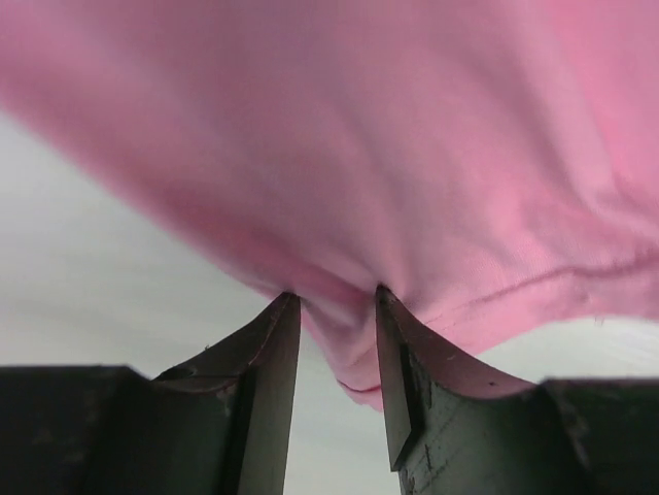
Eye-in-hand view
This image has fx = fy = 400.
1. depth of the point at [16, 143]
Use a full sentence.
The depth of the point at [16, 143] is 11.8 centimeters.
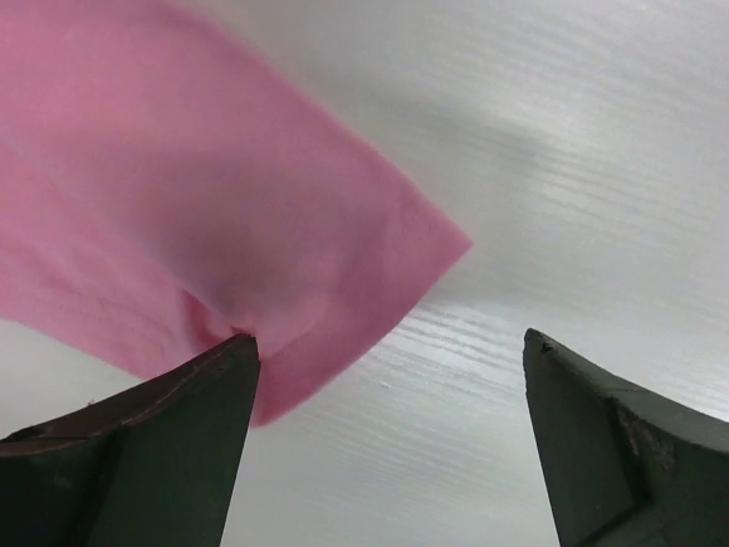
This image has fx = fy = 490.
2. depth of the point at [83, 72]
Use a full sentence.
The depth of the point at [83, 72] is 15.3 centimeters.
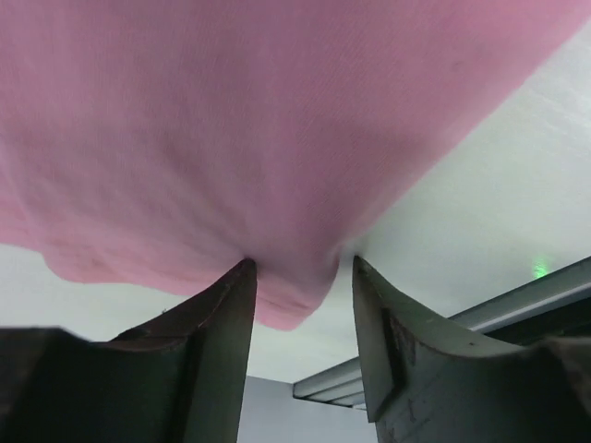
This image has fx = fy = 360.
3. depth of the point at [548, 73]
Use a full sentence.
The depth of the point at [548, 73] is 7.6 centimeters.
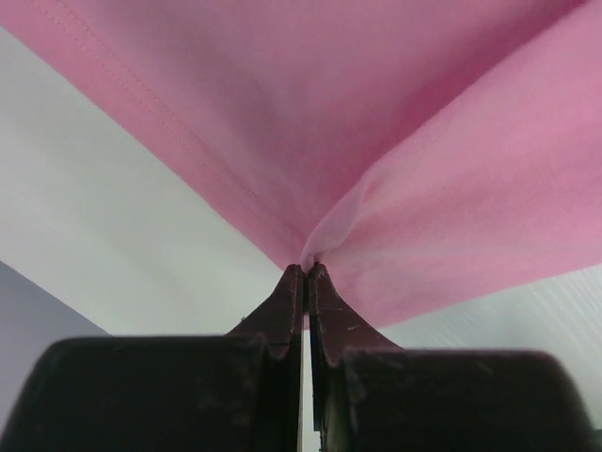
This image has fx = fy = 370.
4. depth of the point at [387, 72]
Use a full sentence.
The depth of the point at [387, 72] is 13.2 centimeters.
